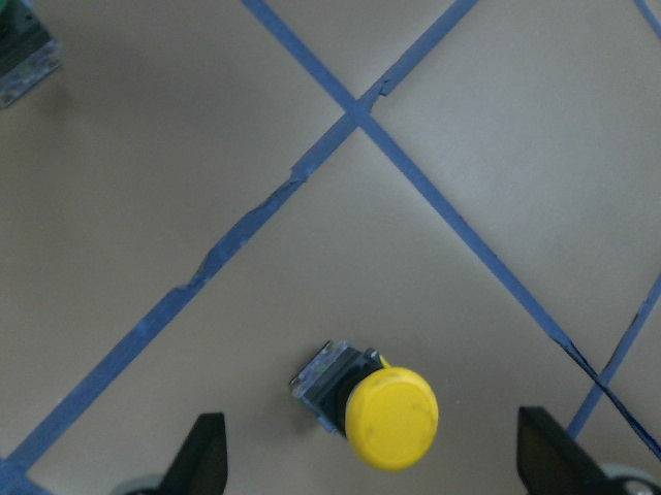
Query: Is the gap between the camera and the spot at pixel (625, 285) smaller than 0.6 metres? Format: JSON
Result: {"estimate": true}
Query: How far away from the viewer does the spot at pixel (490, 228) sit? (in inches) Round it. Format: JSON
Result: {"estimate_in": 11}
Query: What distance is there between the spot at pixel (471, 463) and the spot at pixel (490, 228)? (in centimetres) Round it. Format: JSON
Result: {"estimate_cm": 14}
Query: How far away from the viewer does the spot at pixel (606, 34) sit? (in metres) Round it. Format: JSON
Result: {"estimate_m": 0.33}
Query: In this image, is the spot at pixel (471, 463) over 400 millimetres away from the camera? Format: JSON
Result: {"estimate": false}
